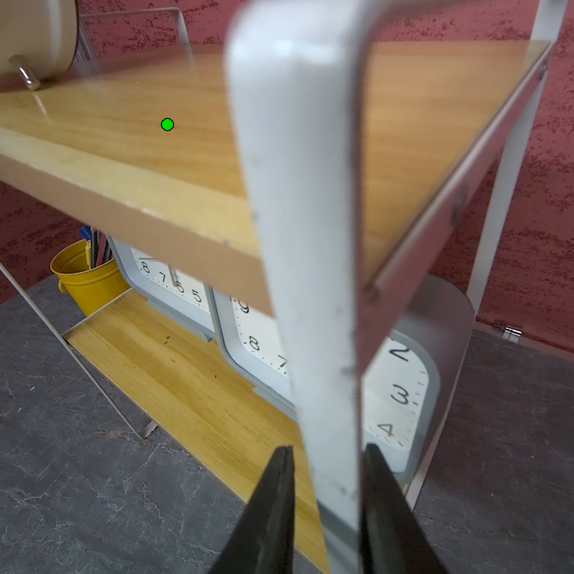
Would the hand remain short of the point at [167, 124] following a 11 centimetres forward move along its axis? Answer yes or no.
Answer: No.
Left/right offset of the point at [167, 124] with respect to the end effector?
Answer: Left 4.8 centimetres.
